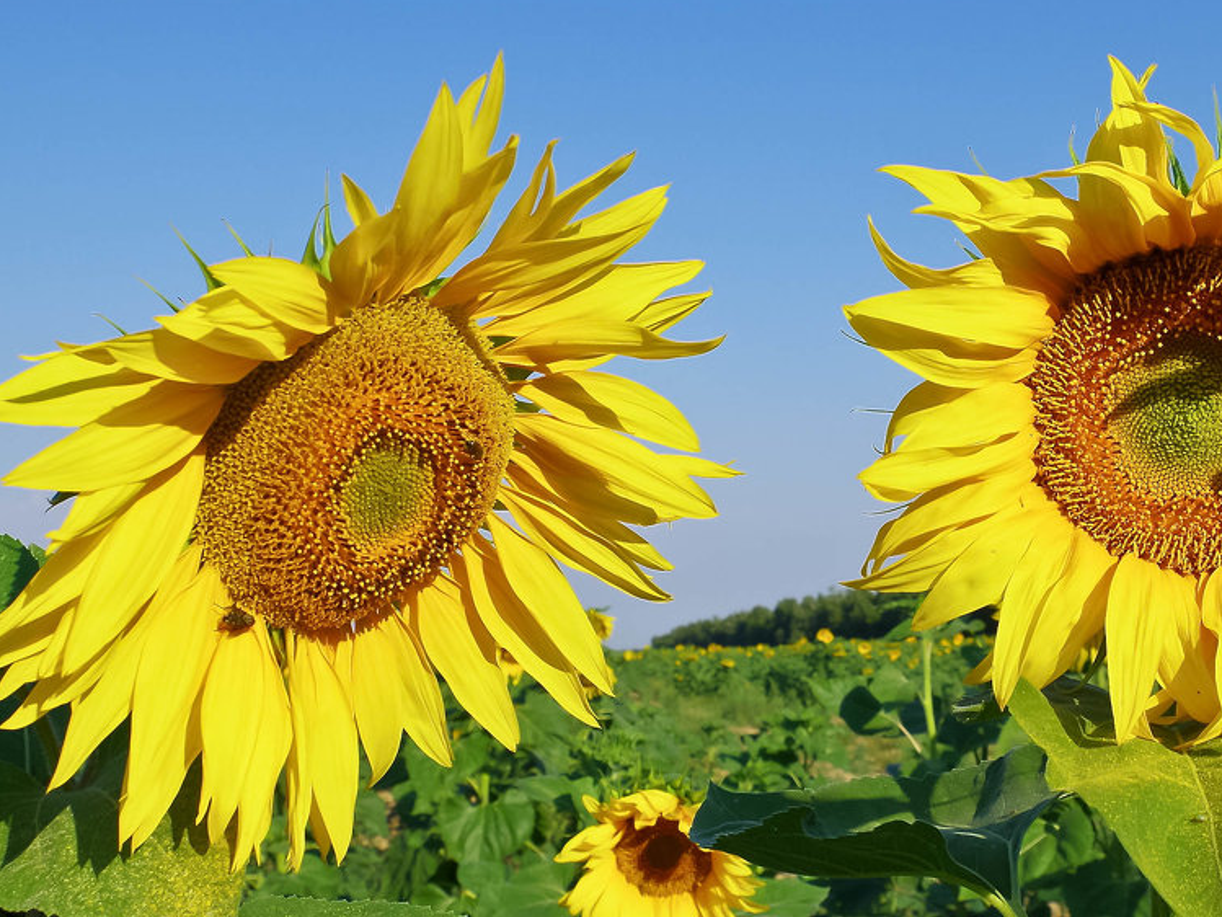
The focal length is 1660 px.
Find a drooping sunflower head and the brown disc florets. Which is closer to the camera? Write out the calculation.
Drooping sunflower head: at (348, 491), depth ≈ 56.1 cm
Brown disc florets: at (1195, 408), depth ≈ 63.3 cm
Compare the depths: 56.1 < 63.3
Answer: drooping sunflower head
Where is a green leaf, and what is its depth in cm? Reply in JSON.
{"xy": [1206, 798], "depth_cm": 49.3}
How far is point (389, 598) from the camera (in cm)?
59.5
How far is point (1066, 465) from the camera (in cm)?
61.7
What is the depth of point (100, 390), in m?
0.49
